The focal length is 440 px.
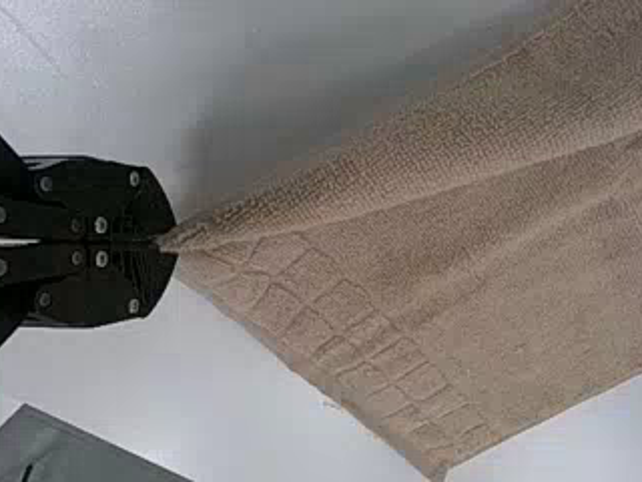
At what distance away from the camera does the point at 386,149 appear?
0.609 feet

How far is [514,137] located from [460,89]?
0.105 ft

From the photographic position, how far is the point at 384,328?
0.27 metres

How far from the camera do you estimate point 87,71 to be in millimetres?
186

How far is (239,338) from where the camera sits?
272 mm

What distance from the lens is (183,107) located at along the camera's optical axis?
0.644 ft

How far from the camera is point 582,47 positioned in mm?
193

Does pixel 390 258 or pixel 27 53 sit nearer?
pixel 27 53

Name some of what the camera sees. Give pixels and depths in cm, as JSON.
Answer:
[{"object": "towel", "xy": [494, 250], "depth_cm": 24.2}]

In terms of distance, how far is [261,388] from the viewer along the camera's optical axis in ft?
0.98

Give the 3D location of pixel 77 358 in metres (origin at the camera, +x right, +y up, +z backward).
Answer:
(-0.154, -0.074, -0.274)

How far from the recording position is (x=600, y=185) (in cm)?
22.7

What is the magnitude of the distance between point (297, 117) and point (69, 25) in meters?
0.10

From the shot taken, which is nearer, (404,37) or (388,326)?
(404,37)

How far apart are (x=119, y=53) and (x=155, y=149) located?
4.3 centimetres

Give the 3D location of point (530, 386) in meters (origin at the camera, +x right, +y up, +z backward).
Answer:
(0.146, -0.101, -0.301)

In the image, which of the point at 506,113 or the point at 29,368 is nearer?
the point at 506,113

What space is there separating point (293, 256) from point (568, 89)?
15.9 centimetres
